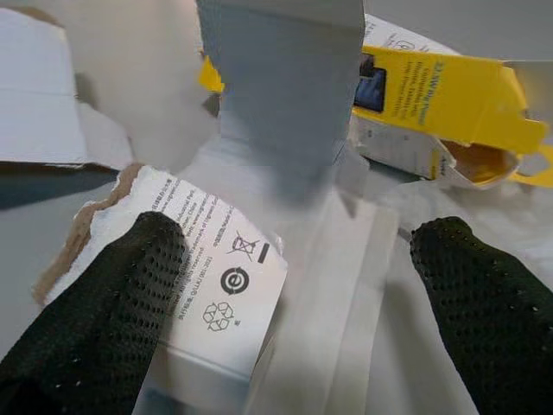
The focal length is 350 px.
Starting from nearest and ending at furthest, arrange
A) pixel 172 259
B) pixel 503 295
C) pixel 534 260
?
pixel 503 295, pixel 172 259, pixel 534 260

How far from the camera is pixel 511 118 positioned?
4.96 inches

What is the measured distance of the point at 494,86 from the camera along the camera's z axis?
0.13 m

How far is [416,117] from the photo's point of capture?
0.476 ft

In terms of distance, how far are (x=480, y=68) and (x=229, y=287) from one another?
0.12 metres

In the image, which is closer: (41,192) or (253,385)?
(253,385)

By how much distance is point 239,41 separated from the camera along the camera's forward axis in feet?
0.41

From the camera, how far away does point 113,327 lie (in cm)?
6.2

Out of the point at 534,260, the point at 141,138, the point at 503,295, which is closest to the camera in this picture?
the point at 503,295

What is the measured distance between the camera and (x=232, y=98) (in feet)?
0.47

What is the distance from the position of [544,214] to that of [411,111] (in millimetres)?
72

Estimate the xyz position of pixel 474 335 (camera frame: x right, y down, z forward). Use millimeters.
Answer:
(41, 28, 72)

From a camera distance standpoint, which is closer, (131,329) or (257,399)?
(131,329)

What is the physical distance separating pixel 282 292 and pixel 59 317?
0.08 m

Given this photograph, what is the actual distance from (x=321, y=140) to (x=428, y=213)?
55 millimetres

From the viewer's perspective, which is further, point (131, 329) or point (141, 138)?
point (141, 138)

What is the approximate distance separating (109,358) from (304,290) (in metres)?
0.08

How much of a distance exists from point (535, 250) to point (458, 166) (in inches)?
1.68

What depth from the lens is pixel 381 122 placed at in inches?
6.11

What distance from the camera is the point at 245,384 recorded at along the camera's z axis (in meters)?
0.09

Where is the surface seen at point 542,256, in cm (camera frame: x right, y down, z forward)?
(10.1, 2.0, 13.3)

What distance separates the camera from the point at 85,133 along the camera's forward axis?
0.17 m

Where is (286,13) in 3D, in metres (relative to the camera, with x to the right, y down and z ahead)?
(0.003, -0.060, 0.110)
